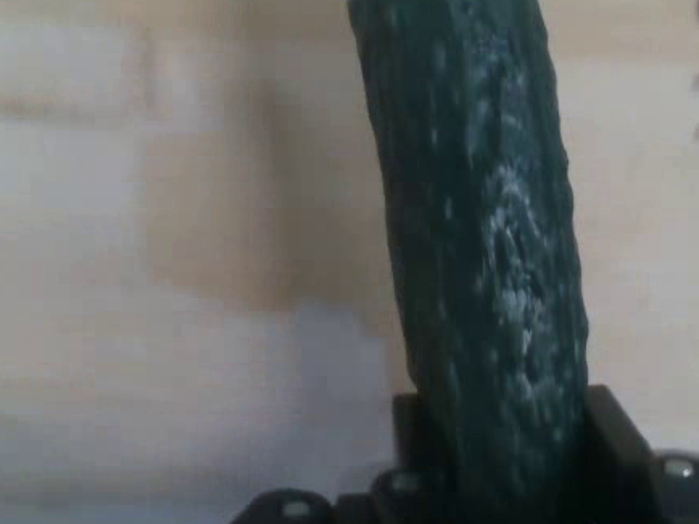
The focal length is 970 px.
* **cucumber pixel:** x=472, y=221
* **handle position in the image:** not visible
